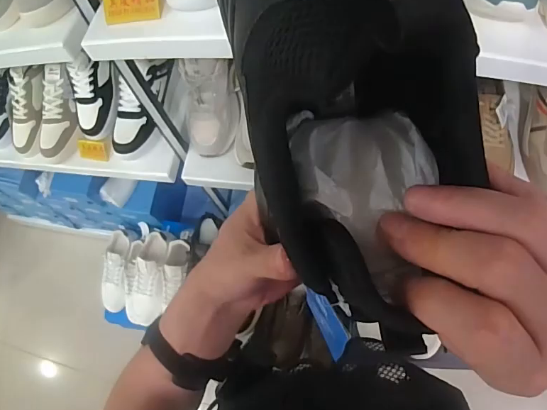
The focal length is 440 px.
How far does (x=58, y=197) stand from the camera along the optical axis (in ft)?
3.893

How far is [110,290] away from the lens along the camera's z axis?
124.4 cm

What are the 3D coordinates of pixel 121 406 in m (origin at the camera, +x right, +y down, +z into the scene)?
(-0.140, 0.177, 0.341)

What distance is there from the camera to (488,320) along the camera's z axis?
0.121 m

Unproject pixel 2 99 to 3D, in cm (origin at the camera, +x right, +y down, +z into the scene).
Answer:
(-68.9, -24.8, 91.0)

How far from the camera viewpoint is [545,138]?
0.657 metres

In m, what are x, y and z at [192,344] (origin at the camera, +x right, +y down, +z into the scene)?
(-0.066, 0.110, 0.330)

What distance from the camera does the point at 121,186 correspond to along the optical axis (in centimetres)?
113.0

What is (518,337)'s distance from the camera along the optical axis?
0.121m

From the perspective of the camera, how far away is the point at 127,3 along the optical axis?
1.442ft

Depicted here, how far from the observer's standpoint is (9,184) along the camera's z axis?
1.167 metres

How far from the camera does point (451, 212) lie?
0.141m
